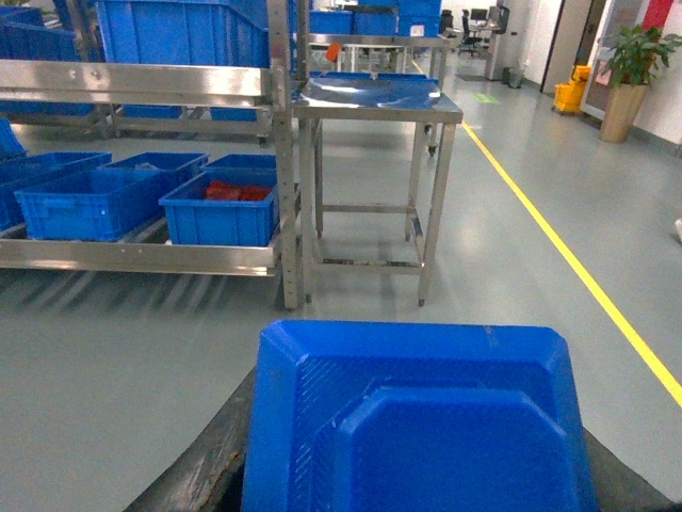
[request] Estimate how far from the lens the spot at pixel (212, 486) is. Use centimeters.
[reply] Around 6.2 cm.
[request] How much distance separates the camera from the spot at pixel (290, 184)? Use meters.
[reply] Around 1.447 m.
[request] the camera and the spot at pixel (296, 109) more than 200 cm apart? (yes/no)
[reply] No.
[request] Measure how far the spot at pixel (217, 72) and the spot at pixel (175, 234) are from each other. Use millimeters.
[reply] Around 568 mm.
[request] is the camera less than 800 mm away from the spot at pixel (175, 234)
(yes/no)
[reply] No.
